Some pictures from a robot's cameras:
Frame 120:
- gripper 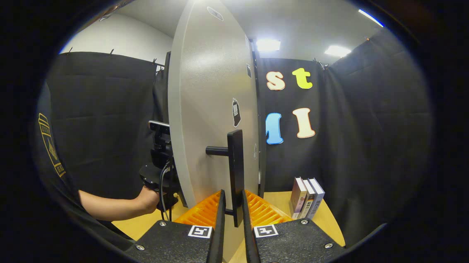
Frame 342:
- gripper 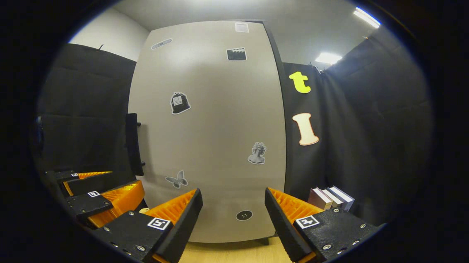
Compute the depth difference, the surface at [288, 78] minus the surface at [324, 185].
about 0.323 meters
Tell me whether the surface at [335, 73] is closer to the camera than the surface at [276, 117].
no
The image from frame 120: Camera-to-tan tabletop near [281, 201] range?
about 0.693 meters
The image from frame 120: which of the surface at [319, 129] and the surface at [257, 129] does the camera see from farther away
the surface at [319, 129]
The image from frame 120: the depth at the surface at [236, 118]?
about 0.224 meters
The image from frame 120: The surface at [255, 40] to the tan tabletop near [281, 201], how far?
about 0.972 meters
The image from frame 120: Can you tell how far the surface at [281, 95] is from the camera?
about 1.145 meters
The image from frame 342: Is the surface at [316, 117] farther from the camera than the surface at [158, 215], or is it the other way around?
the surface at [316, 117]
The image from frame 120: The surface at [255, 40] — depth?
about 0.393 meters
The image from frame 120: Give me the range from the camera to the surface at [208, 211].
about 0.096 meters
